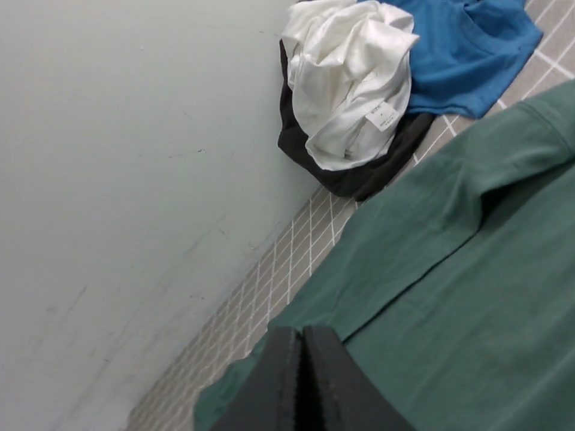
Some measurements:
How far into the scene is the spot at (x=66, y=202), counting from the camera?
87.3cm
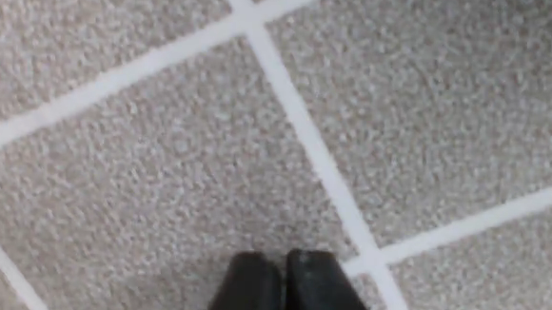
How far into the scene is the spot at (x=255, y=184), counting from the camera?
11.7cm
